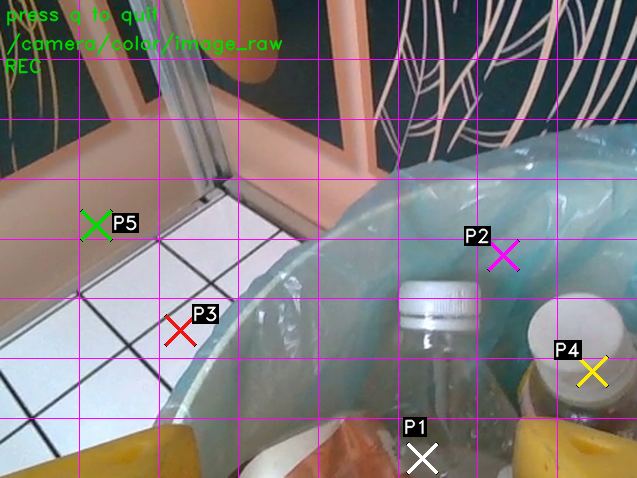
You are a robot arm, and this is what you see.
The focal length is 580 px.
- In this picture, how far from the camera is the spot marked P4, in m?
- ~0.170 m
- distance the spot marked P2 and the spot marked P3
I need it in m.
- ~0.407 m
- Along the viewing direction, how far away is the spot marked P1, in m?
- ~0.202 m
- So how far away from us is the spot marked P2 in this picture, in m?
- ~0.224 m
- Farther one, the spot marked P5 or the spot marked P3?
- The spot marked P5
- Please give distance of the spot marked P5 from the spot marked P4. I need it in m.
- ~0.625 m
